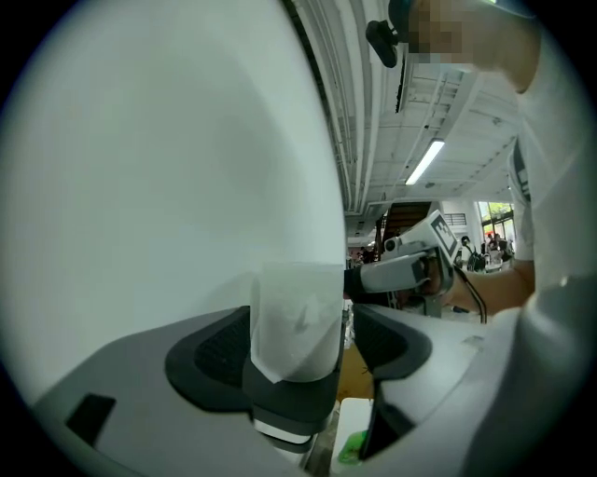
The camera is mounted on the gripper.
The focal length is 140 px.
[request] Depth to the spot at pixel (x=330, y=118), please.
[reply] 4.2 feet
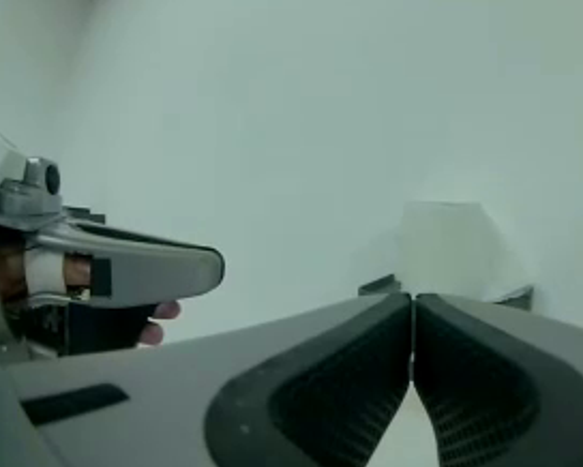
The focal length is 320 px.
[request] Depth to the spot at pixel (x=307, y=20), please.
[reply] 1.7 feet
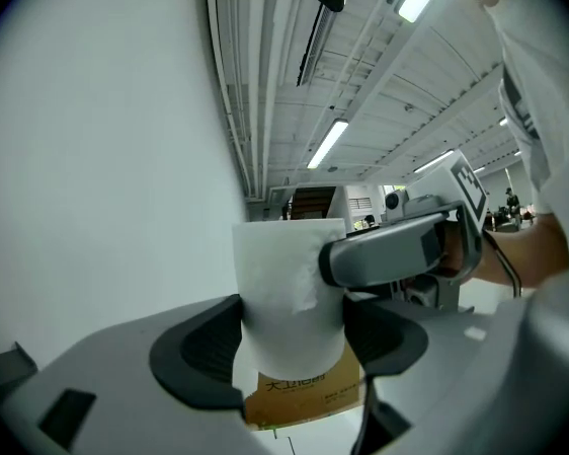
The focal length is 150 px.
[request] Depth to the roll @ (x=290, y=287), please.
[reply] 0.3 feet
